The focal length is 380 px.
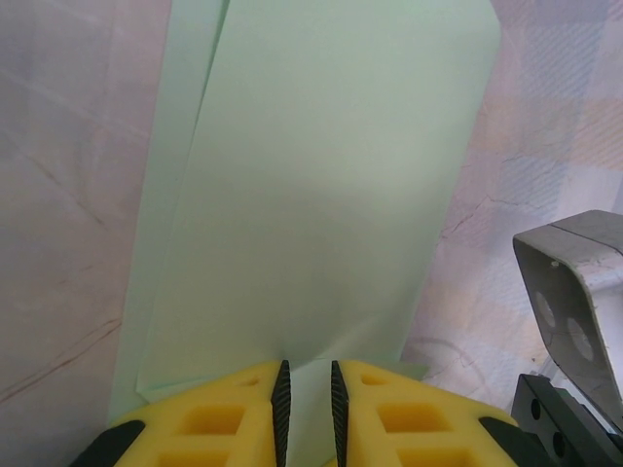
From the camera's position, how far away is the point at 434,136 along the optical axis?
4.45 inches

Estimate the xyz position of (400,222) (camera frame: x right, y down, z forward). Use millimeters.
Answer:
(27, -4, 111)

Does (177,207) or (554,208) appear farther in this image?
(554,208)

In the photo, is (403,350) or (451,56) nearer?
(451,56)

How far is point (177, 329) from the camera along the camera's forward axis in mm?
69

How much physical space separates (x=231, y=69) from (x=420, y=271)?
93 millimetres

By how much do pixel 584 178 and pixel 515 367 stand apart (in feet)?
0.516

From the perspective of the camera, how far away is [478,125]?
5.22 inches

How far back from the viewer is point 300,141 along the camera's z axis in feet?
0.252

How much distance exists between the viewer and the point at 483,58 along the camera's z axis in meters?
0.121

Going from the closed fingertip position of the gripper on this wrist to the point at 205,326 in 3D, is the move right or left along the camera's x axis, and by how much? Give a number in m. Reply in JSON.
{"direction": "left", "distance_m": 0.020}

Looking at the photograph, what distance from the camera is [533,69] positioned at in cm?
15.4

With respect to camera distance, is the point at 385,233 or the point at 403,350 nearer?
the point at 385,233

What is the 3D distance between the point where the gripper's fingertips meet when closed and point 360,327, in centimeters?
2.4

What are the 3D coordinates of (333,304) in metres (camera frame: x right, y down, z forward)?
(0.007, 0.018, 0.098)

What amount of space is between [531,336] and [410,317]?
24.9cm

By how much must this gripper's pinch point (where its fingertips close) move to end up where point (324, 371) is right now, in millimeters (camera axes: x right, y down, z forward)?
(4, 2, 12)

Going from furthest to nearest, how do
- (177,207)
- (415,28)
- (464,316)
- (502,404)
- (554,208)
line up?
(502,404), (554,208), (464,316), (415,28), (177,207)

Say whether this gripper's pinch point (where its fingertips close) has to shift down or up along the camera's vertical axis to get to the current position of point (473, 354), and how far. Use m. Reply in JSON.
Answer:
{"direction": "down", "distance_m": 0.031}

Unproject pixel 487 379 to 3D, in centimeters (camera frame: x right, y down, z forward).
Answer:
(12.0, 9.6, 25.0)

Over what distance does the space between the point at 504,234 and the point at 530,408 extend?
88mm

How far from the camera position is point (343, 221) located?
3.62 inches

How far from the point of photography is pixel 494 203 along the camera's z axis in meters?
0.165

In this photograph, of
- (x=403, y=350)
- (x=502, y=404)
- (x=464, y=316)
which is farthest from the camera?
(x=502, y=404)

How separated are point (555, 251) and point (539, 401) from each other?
6.3 centimetres

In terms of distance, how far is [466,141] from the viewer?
130 millimetres

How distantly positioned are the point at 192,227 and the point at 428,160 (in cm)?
7.8
